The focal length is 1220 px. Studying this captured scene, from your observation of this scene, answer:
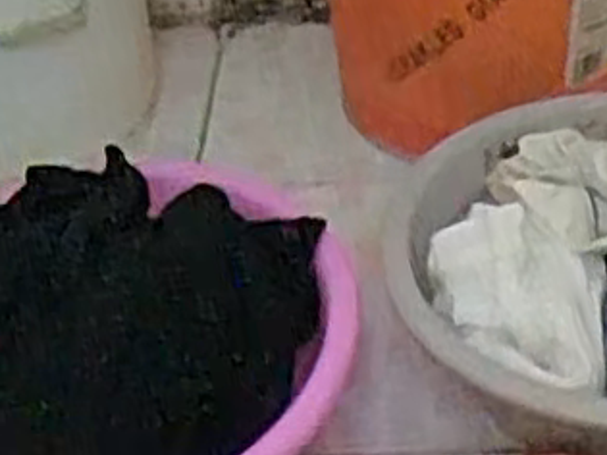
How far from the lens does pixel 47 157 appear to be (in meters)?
1.085

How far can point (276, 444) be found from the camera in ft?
2.186

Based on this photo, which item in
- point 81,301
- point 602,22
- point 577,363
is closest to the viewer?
point 577,363

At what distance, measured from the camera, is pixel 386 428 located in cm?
80.1

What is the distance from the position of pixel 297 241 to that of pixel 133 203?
0.357ft

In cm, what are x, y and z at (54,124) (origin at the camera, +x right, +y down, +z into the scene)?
(-21.5, -8.9, 105.8)

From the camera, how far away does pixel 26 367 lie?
2.577 ft

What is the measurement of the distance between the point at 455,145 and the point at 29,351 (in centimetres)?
32.5

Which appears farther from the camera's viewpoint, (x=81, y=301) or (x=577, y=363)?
(x=81, y=301)

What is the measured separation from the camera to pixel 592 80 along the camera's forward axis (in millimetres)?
995

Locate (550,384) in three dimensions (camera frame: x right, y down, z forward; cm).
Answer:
(14.3, 9.1, 70.2)

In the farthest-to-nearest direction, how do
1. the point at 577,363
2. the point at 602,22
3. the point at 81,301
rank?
1. the point at 602,22
2. the point at 81,301
3. the point at 577,363

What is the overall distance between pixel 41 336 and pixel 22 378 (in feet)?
0.097

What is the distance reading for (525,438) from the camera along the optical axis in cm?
77.0

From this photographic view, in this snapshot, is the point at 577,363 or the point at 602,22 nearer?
the point at 577,363

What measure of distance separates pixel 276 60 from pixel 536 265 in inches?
19.12

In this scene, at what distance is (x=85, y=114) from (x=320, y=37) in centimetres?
25.6

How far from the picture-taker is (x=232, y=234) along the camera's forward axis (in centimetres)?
79.6

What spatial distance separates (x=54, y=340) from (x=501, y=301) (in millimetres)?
287

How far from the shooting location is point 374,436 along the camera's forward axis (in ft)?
2.628

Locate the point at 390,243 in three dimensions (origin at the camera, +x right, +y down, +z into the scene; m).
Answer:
(0.061, 0.012, 0.857)

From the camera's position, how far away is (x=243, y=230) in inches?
31.37
